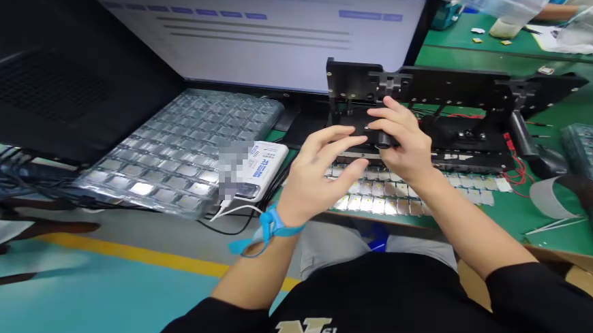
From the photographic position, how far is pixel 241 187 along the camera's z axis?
422mm

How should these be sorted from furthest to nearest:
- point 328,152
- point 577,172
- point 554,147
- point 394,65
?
point 554,147 > point 577,172 > point 394,65 > point 328,152

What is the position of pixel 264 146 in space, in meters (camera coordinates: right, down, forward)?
(-0.059, -0.055, 0.444)

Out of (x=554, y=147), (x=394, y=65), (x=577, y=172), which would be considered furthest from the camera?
(x=554, y=147)

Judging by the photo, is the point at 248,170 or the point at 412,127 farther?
the point at 248,170

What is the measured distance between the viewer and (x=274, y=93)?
49.9cm

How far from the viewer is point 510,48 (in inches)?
18.53

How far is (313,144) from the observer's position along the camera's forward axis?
0.23 meters

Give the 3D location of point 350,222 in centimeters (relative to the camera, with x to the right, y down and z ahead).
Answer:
(16.7, 22.4, 67.2)

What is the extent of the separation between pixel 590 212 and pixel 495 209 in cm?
16.9

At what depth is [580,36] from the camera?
35.3 centimetres

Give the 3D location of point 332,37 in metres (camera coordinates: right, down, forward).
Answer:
(0.046, -0.239, 0.261)

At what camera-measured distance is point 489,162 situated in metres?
0.32

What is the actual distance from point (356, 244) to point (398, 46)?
0.61 meters

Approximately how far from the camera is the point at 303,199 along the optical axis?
0.783 feet

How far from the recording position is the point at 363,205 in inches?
15.08

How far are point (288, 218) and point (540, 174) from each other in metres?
0.48

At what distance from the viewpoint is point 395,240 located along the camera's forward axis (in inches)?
23.28

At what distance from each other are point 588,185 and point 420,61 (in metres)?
0.60

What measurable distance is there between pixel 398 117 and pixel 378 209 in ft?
0.78

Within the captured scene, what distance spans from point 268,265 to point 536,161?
1.745 feet

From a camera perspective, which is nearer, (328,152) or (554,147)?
(328,152)

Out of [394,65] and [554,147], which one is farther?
[554,147]
